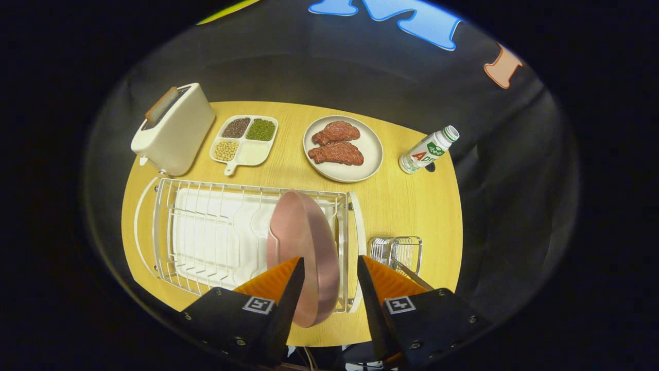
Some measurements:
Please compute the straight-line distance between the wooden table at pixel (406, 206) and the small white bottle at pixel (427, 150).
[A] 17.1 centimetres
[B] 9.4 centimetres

A

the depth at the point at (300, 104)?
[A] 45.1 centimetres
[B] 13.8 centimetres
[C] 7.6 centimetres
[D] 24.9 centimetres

A

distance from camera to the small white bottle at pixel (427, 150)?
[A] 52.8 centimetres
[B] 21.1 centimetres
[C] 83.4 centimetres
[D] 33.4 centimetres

D

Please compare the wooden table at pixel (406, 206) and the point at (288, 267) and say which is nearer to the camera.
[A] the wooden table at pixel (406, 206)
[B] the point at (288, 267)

B

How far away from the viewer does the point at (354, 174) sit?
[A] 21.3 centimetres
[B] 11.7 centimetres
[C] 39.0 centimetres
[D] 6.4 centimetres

C

